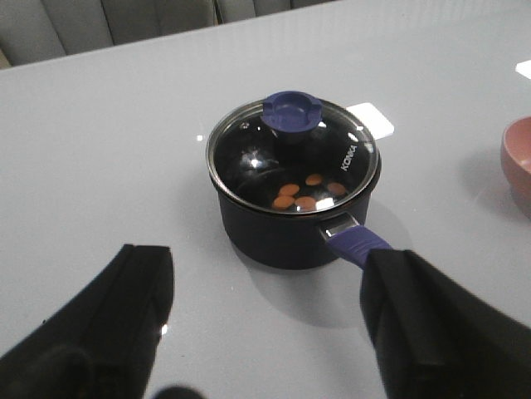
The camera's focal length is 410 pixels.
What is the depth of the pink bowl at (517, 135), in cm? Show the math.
True span ≈ 9.6 cm
Opposite edges: (516, 120), (516, 204)
Span in pixels = 204 − 120 = 84 px
Depth = focal length × true span ÷ span in pixels = 410 × 9.6 ÷ 84 = 46.9 cm
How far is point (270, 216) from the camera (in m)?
0.354
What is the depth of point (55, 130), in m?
0.612
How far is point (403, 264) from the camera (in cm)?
10.6
